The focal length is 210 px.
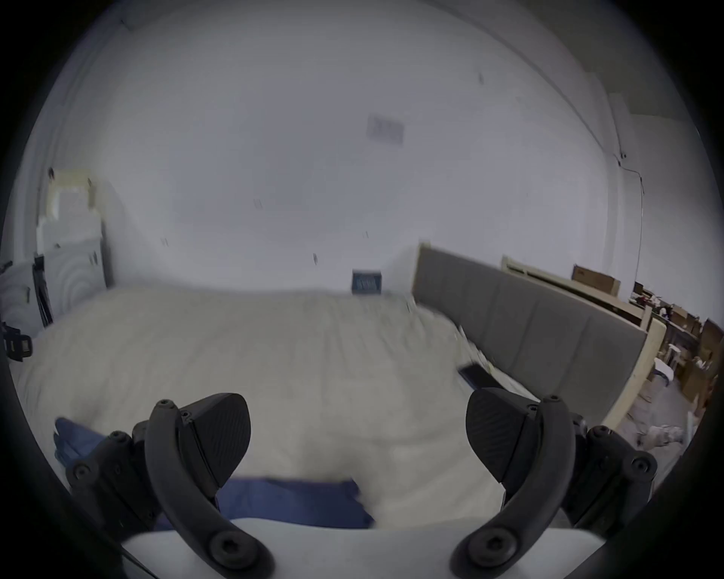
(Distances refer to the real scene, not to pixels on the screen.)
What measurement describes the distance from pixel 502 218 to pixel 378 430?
1675mm

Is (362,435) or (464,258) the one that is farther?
(464,258)

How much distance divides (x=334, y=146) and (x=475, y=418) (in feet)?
4.171

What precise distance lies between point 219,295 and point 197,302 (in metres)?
0.143

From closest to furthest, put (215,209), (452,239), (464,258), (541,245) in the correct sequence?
(464,258) < (215,209) < (452,239) < (541,245)

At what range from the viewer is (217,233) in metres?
1.000

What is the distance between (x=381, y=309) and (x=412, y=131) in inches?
42.48

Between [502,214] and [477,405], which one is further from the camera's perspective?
[502,214]

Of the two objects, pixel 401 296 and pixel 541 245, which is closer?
pixel 401 296

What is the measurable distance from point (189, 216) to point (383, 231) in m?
1.158

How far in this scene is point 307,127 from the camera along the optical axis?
934 mm

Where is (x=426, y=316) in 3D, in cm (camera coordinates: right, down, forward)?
(28.0, 11.4, 90.9)

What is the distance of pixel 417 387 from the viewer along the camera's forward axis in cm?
51.7

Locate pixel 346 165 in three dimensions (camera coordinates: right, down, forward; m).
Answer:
(-0.086, -0.686, 1.055)

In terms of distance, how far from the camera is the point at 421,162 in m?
1.131

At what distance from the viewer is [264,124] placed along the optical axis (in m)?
0.872

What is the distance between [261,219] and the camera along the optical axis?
1043 mm

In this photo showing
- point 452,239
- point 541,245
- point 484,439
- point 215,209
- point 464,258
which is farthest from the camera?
point 541,245

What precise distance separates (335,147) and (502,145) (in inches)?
51.83

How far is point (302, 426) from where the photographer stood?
0.377 metres

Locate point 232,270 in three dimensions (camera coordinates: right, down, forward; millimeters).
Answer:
(-740, -114, 1081)

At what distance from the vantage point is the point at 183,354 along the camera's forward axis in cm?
48.7

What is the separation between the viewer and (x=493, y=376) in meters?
0.529
